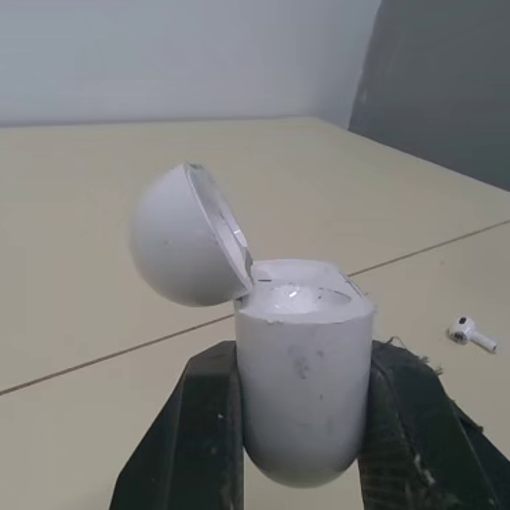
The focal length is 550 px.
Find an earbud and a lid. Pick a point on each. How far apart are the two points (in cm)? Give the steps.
Earbud: at (463, 330), depth ≈ 33.0 cm
Lid: at (188, 244), depth ≈ 7.4 cm
Gap across the image ≈ 13.9 cm
Depth gap = 33.0 - 7.4 = 25.6 cm
Distance = √(gap across the image² + depth gap²) = √(13.9² + 25.6²) = 29.1 cm
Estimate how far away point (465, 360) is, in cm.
31.8
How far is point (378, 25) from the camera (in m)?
0.858
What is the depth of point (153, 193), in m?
0.077
